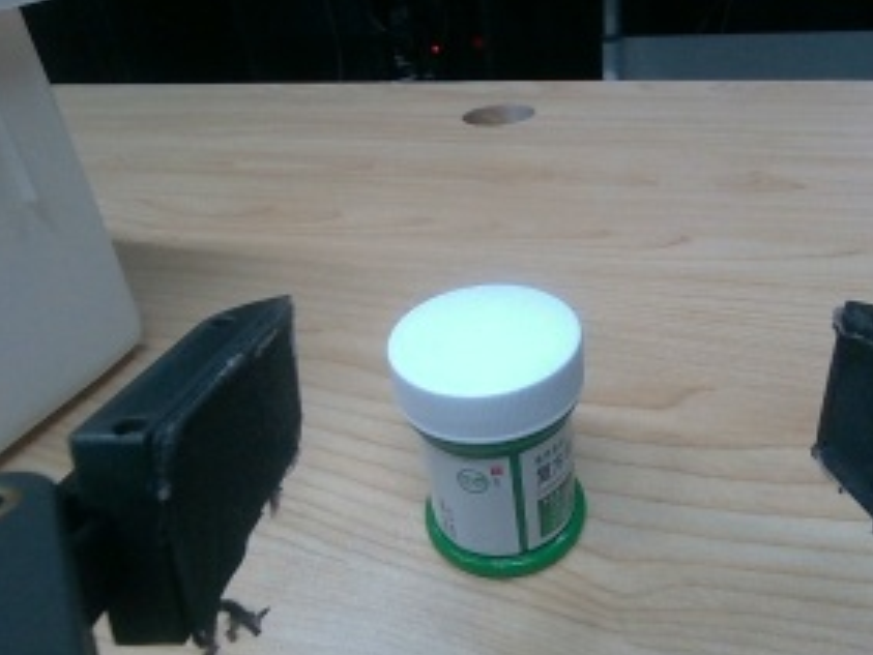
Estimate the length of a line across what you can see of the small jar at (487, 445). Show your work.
Actual size ≈ 6.5 cm
Edges: (484, 286), (490, 575)
Apparent size = sqrt((490 - 484)^2 + (575 - 286)^2) = 289 px
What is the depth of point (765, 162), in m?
0.347
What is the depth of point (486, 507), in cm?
14.5
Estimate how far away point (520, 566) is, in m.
0.152
